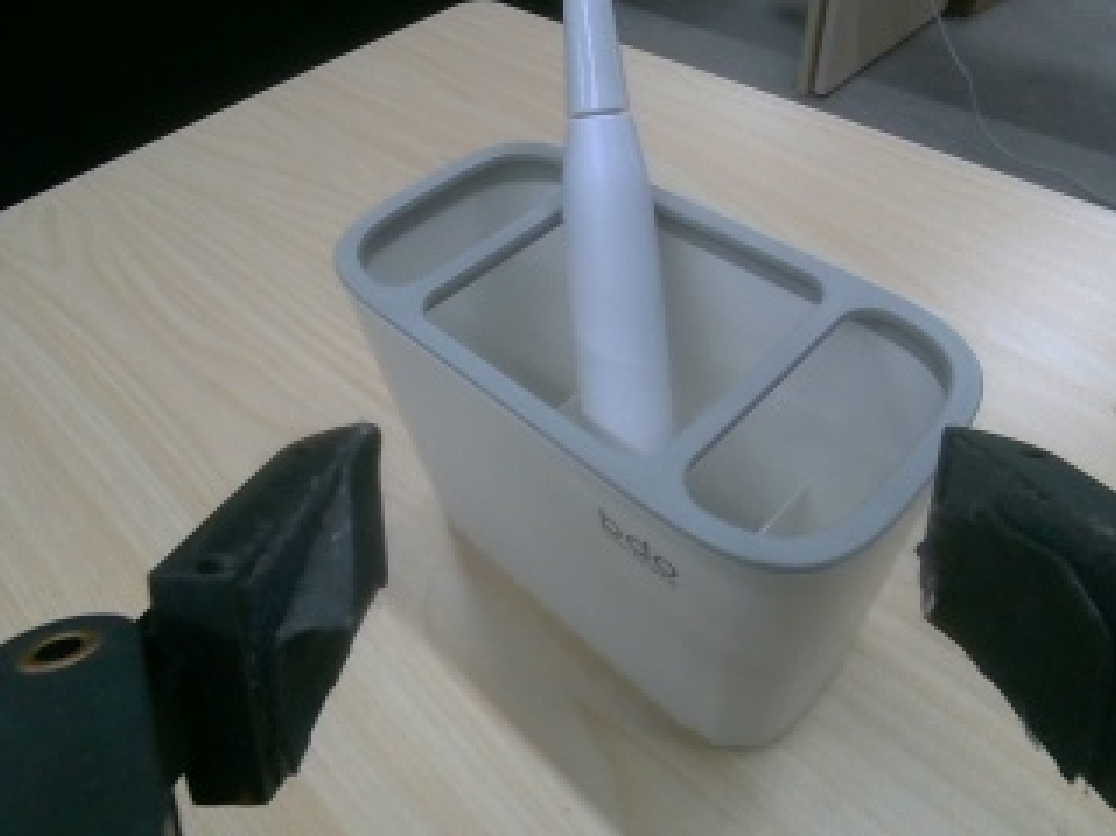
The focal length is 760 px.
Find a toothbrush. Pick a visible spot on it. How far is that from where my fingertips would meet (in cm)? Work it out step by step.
Where the fingertips would meet: pixel (643, 460), depth ~ 11.2 cm
Toothbrush: pixel (617, 302), depth ~ 18.6 cm
Ahead = object depth - fingertip depth = 18.6 - 11.2 = 7.4 cm
Right of the fingertips ~ 0.0 cm
Down from the fingertips ~ -3.4 cm
Straight-line distance = sqrt(ahead**2 + right**2 + down**2) = sqrt(7.4**2 + 0.0**2 + (-3.4)**2) = 8.1 cm
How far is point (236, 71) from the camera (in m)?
0.57
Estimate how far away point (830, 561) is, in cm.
12.6
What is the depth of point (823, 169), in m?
0.39
